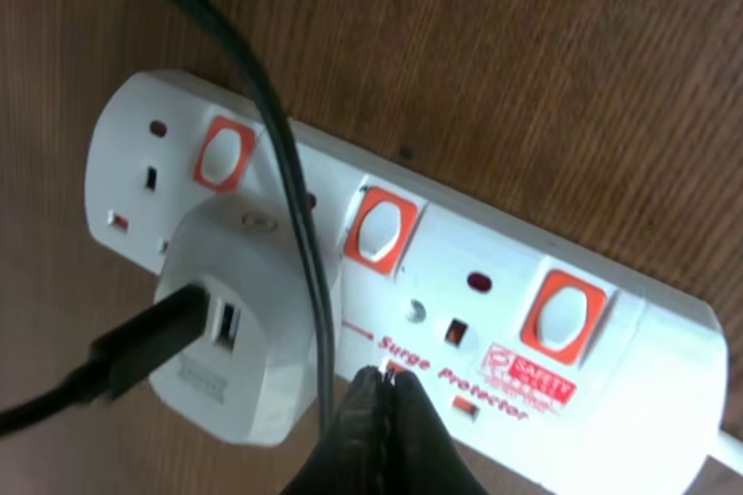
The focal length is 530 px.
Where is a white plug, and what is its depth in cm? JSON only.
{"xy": [237, 382], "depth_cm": 13.5}
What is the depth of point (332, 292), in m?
0.150
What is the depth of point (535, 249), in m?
0.139
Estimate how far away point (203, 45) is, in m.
0.180
